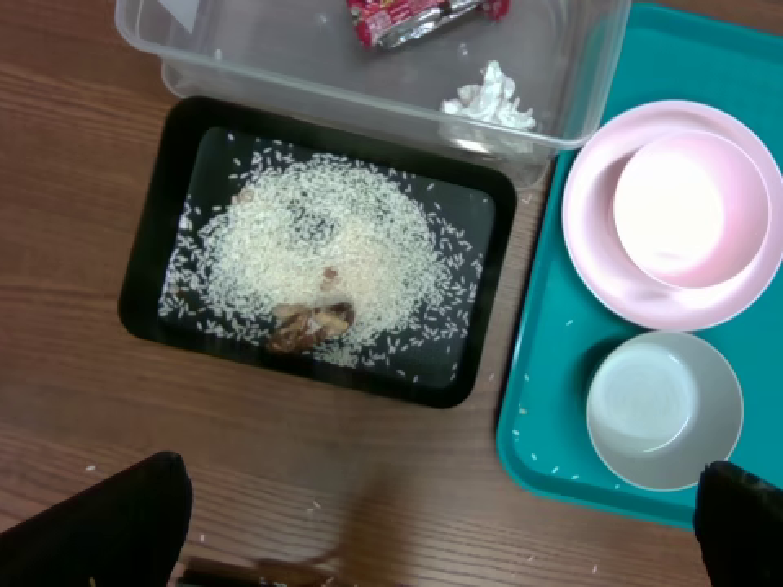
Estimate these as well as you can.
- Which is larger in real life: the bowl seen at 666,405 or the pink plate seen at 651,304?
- The pink plate
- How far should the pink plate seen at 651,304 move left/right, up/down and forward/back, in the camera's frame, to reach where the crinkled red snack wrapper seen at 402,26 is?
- 0.201 meters left, 0.208 meters up, 0.037 meters back
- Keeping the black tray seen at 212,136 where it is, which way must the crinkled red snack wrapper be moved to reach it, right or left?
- Left
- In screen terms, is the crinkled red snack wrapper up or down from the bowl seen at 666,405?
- Up
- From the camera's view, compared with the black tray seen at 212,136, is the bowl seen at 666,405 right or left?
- Right
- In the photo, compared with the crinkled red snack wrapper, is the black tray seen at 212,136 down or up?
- Down
